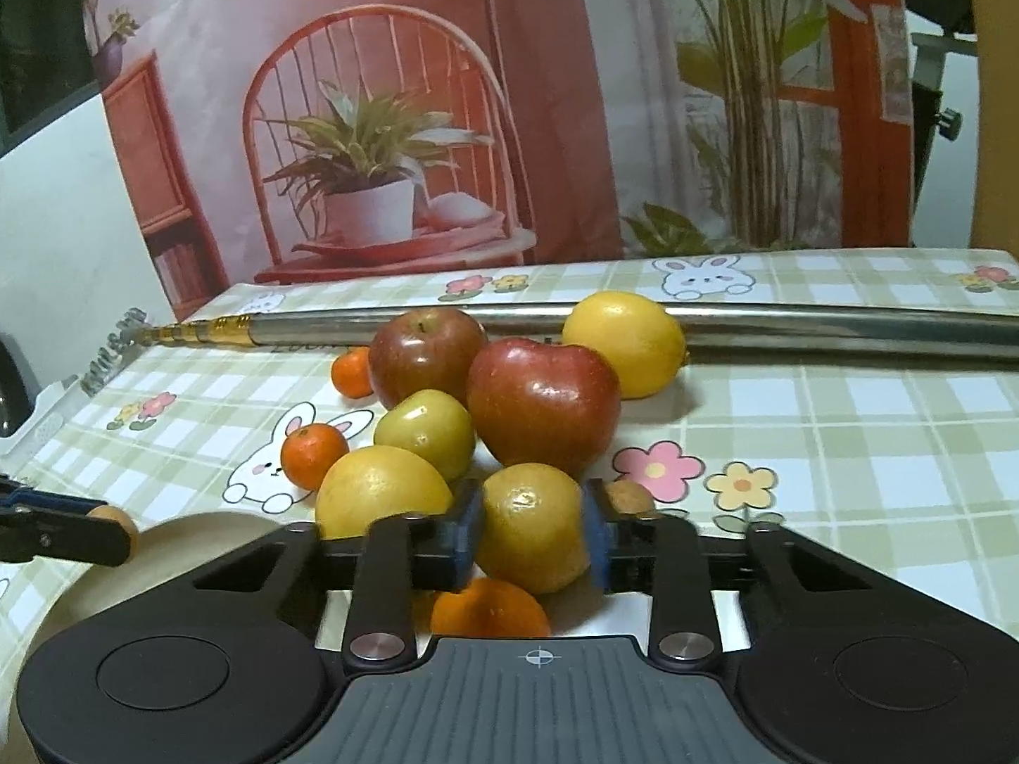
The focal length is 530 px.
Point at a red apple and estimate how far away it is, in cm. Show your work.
Location: (540, 403)
Edge pixels: (467, 393), (619, 418)
Size in pixels = sqrt((619 - 467)**2 + (418 - 393)**2) = 154 px
Actual size ~ 6.6 cm
Distance = focal length * actual size / size in pixels = 530 * 6.6 / 154 = 22.7 cm
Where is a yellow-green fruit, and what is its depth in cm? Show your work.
Location: (430, 425)
Edge pixels: (392, 409), (474, 451)
Size in pixels = sqrt((474 - 392)**2 + (451 - 409)**2) = 92 px
Actual size ~ 4.1 cm
Distance = focal length * actual size / size in pixels = 530 * 4.1 / 92 = 23.6 cm
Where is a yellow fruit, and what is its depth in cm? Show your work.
Location: (637, 336)
Edge pixels: (584, 299), (672, 379)
Size in pixels = sqrt((672 - 584)**2 + (379 - 299)**2) = 119 px
Actual size ~ 6.0 cm
Distance = focal length * actual size / size in pixels = 530 * 6.0 / 119 = 26.7 cm
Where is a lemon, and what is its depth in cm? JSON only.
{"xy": [531, 546], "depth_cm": 14.7}
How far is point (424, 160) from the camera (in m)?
0.633
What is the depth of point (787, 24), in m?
0.447
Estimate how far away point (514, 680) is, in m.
0.053
